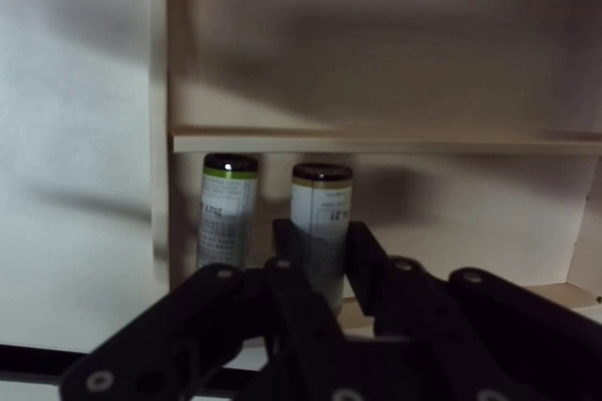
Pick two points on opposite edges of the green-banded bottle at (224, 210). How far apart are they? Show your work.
Real size ≈ 2.1 cm
Edge pixels: (200, 209), (253, 213)
Size in the image = √((253 - 200)² + (213 - 209)²) = 53 px
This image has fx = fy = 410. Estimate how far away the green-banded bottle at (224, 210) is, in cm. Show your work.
Distance = focal length × real size / size in the image = 410 × 2.1 / 53 = 16.2 cm
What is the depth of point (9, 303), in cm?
18.1
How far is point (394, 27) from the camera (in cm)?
18.7
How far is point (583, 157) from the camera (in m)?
0.231
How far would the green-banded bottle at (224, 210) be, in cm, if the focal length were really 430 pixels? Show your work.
Distance = focal length × real size / size in the image = 430 × 2.1 / 53 = 17.0 cm
